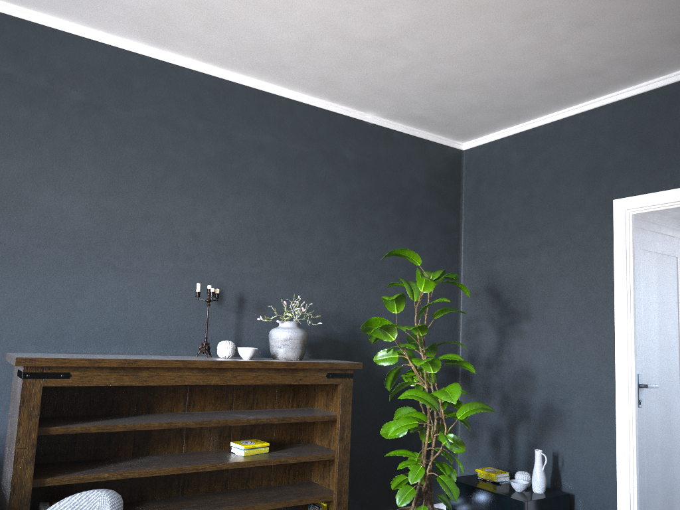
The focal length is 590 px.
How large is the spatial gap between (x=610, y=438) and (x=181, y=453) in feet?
8.59

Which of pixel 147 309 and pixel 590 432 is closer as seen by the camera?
pixel 147 309

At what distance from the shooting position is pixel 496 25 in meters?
3.13

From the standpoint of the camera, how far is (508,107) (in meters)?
4.21

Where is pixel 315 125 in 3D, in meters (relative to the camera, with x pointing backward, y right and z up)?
(-4.18, -0.18, 0.99)

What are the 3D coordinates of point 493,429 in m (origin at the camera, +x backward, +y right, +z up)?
(-4.44, 1.16, -1.25)

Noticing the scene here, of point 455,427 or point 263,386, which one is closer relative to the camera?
point 263,386

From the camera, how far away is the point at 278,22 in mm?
3192

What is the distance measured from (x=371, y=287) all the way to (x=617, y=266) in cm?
165

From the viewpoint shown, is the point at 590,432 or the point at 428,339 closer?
the point at 590,432

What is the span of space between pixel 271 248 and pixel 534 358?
2026 millimetres

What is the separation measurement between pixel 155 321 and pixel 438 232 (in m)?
2.39

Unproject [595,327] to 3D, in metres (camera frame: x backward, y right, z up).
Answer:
(-3.84, 1.67, -0.41)

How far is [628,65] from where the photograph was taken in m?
3.50

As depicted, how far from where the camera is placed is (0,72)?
10.1ft

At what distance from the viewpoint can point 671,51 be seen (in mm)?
3316

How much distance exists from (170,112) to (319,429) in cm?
223

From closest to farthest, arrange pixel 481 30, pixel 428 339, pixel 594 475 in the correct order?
pixel 481 30, pixel 594 475, pixel 428 339

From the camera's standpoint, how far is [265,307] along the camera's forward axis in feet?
12.6

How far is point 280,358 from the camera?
3543mm

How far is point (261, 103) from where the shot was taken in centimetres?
396

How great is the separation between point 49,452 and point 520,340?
3.13 metres

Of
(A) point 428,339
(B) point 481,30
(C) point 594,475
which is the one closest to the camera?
(B) point 481,30
